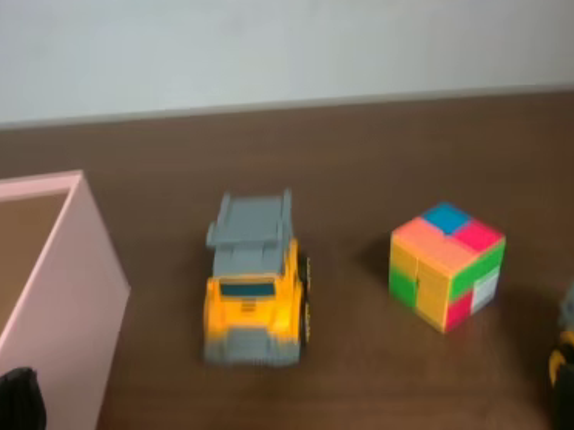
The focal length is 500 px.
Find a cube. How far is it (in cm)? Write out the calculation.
Pixel: (448, 247)
Opposite edges: (416, 312), (469, 216)
Size in pixels = sqrt((469 - 416)^2 + (312 - 216)^2) = 110 px
Physical size: about 7.0 cm
Distance from the camera = focal length * physical size / size in pixels = 500 * 7.0 / 110 = 31.8 cm
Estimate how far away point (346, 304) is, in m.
0.339
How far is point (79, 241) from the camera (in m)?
0.289
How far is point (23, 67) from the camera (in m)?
0.601
